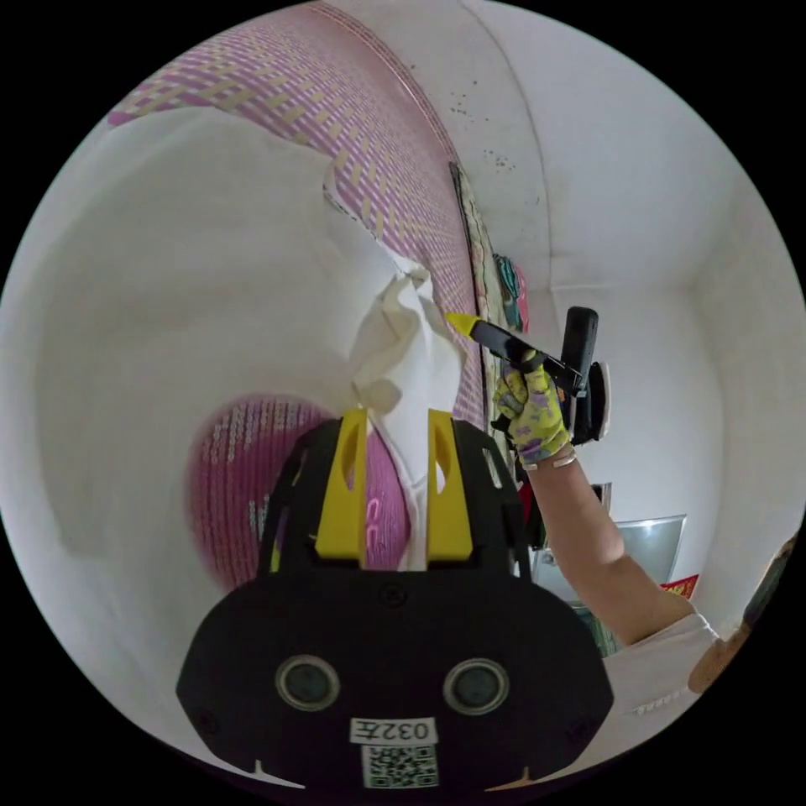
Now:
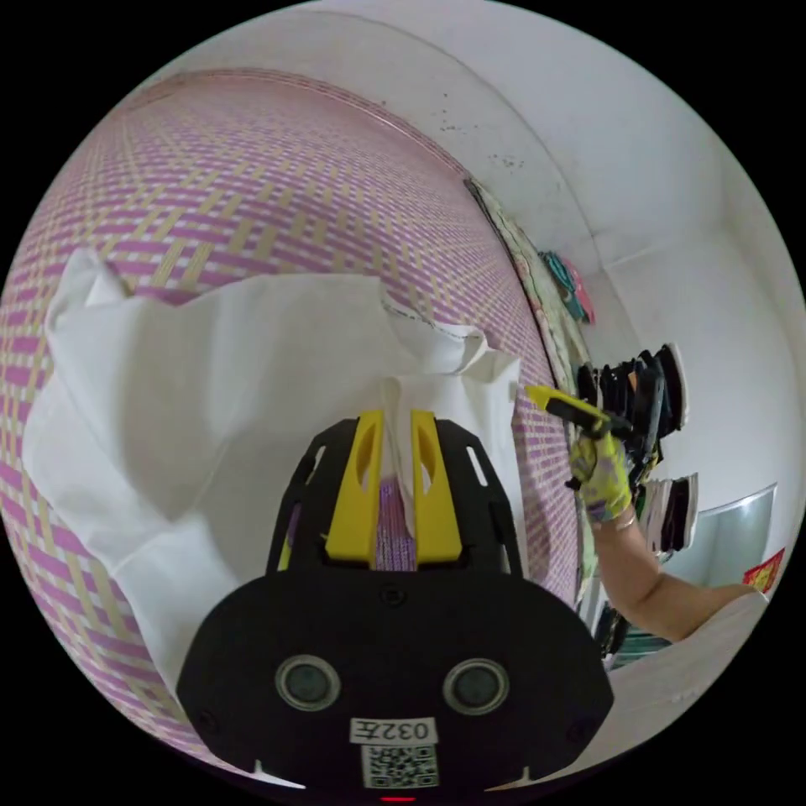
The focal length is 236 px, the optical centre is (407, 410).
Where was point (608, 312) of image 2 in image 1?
[541, 328]
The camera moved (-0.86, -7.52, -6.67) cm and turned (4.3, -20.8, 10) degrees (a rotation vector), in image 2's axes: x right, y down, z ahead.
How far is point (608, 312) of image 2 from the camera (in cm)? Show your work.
Match in image 1: (541, 328)
Lens distortion: too large to triangulate
Depth ≈ 180.4 cm
